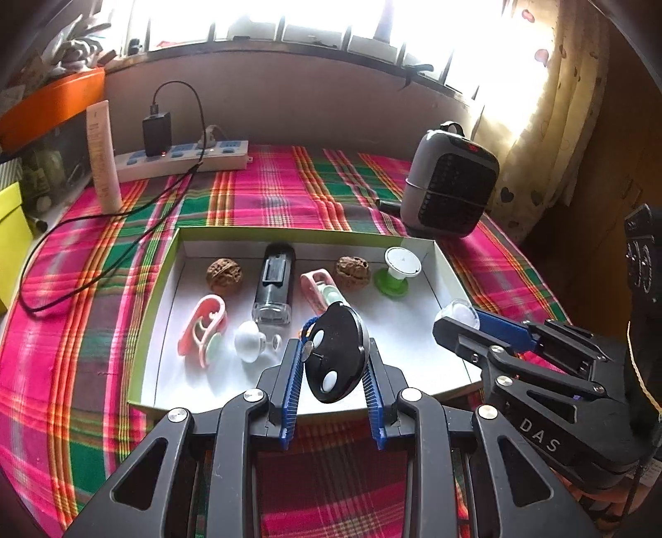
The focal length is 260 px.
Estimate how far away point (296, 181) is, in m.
0.342
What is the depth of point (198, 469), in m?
0.055
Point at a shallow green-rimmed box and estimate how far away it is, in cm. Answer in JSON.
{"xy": [166, 382], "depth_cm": 13.2}
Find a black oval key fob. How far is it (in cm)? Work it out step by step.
Position in the image: (336, 351)
Edge pixels: (315, 398), (355, 312)
Size in pixels = √((355 − 315)² + (398 − 312)²) = 95 px
True size ≈ 4.0 cm
Distance = focal length × true size ÷ size in pixels = 260 × 4.0 ÷ 95 = 10.9 cm
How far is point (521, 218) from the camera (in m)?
0.673
